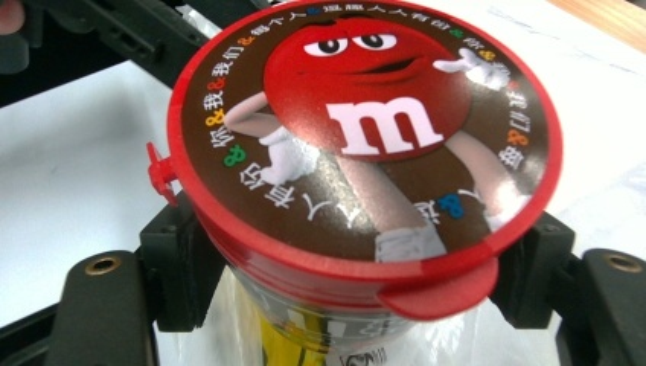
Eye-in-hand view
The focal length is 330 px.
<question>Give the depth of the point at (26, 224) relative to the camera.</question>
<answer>22.4 cm</answer>
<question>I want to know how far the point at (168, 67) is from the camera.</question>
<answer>10.9 cm</answer>
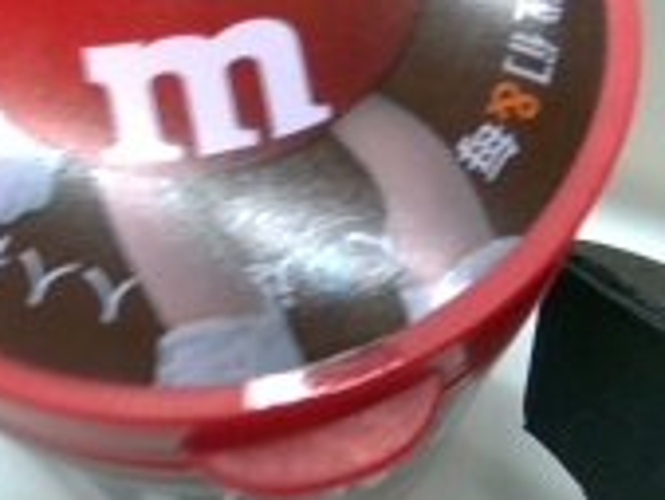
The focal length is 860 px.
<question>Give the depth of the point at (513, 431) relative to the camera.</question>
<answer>12.3 cm</answer>
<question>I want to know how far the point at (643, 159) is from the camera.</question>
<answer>13.5 cm</answer>
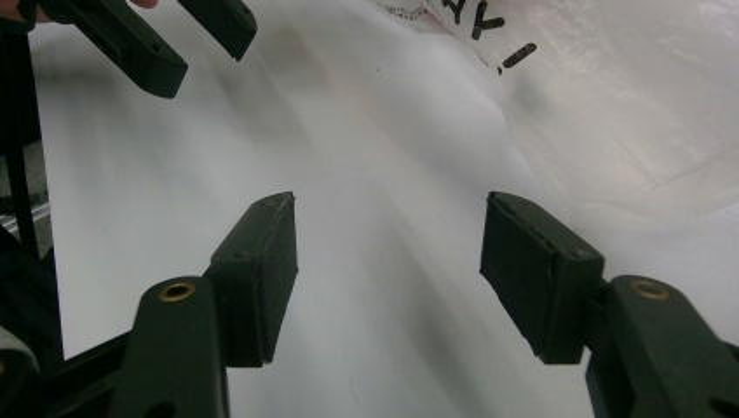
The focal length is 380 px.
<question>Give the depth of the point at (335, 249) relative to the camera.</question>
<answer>16.2 cm</answer>
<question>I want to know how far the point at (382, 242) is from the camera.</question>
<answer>16.1 cm</answer>
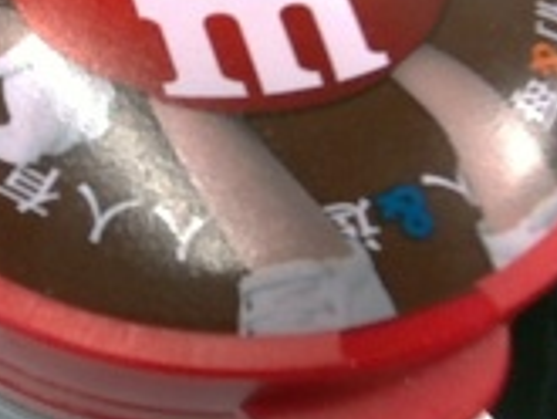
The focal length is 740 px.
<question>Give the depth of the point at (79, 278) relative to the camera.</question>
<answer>4.8 cm</answer>
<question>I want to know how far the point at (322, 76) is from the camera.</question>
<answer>5.9 cm</answer>
